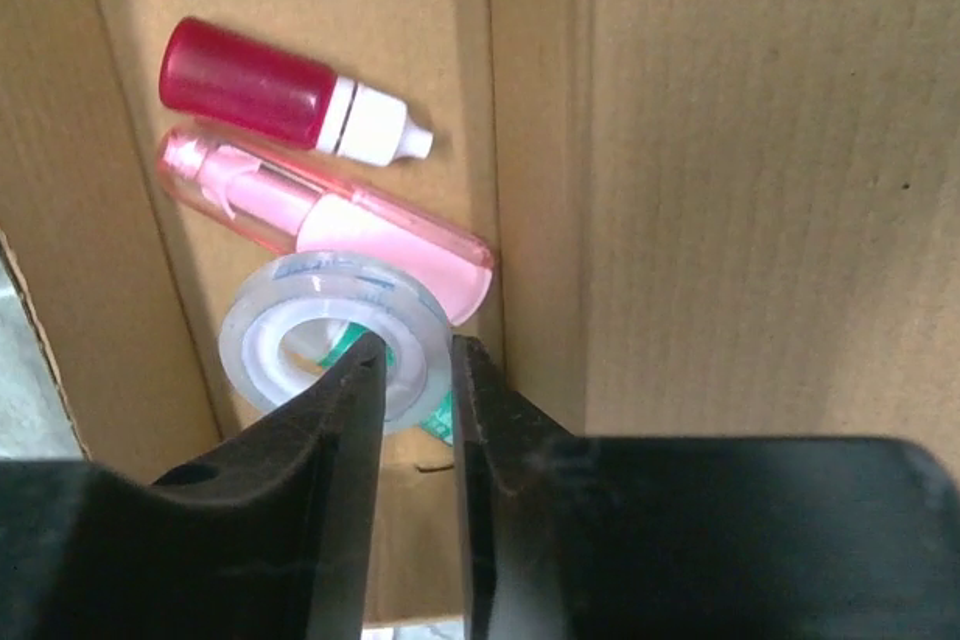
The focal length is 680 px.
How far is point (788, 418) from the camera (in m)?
0.121
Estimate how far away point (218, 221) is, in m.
0.175
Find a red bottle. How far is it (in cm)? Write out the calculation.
Position in the image: (234, 80)
Opposite edges: (163, 56), (430, 146)
Size in the image = √((430 − 163)² + (146 − 56)²) = 282 px
Actual size ≈ 6.0 cm
Distance = focal length × actual size / size in the image = 680 × 6.0 / 282 = 14.5 cm
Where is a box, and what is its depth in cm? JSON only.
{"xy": [752, 87], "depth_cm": 10.2}
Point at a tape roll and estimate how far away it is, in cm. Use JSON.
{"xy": [308, 288], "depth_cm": 14.8}
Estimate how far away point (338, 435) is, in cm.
8.7
